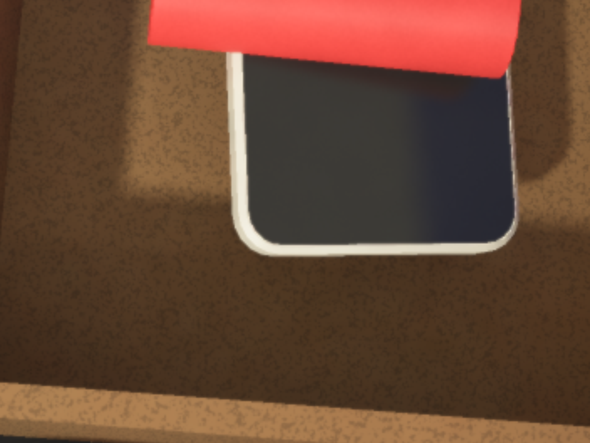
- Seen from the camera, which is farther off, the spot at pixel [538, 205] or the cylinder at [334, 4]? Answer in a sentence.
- The spot at pixel [538, 205] is further away.
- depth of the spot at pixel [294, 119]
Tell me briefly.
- 15.3 inches or so.
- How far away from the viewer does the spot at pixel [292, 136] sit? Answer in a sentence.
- It's 15.3 inches away.
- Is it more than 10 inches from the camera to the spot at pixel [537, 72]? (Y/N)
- Y
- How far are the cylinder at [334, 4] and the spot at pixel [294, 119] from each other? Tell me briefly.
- Straight line: 1.2 inches.
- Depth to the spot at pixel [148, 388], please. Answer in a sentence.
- I'd estimate 16.8 inches.
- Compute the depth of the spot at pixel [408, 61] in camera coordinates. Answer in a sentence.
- The camera is 15.2 inches from the spot at pixel [408, 61].
